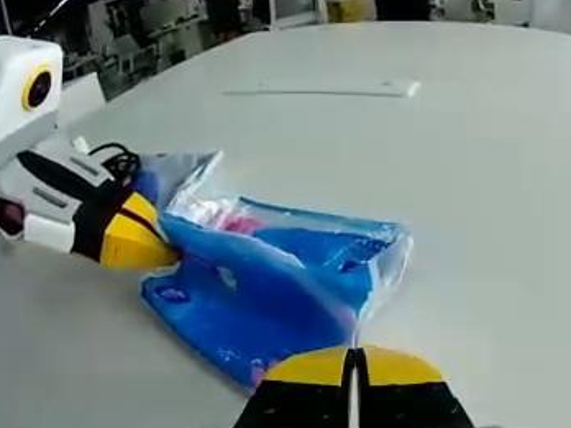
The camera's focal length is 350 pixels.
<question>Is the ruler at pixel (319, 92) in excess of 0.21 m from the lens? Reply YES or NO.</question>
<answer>YES.</answer>
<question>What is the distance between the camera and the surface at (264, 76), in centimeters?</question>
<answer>About 56.0 cm.</answer>
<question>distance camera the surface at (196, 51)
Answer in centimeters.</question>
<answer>About 399.4 cm.</answer>
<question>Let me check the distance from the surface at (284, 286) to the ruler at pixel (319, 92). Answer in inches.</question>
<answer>About 13.3 in.</answer>
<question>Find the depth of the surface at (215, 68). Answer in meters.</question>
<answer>About 0.726 m.</answer>
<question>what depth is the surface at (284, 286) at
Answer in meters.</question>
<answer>About 0.157 m.</answer>
